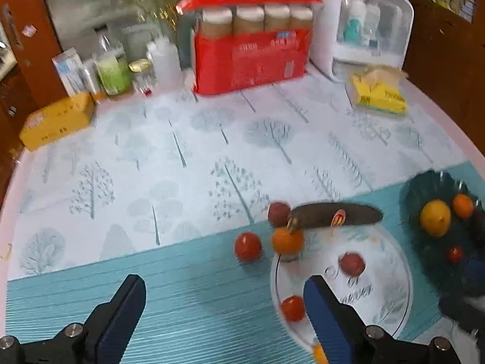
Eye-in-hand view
(1) Should the yellow tissue pack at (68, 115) go left or right if it is to be horizontally centred in this photo?
[A] left
[B] right
Solution: B
(2) How far should the yellow tissue pack at (68, 115) move left/right, up/down and forward/back, in the camera's frame, to reach where the tomato at (247, 243) is?
[A] right 36.2 cm, up 24.8 cm and back 16.3 cm
[B] right 36.2 cm, down 24.8 cm and back 16.3 cm
[C] left 36.2 cm, up 24.8 cm and back 16.3 cm
[D] left 36.2 cm, down 24.8 cm and back 16.3 cm
Solution: B
(3) Hey, quick question: would the tomato at (247, 243) be too wide for the gripper if the fingers open to 1 cm?
[A] Yes
[B] No
Solution: A
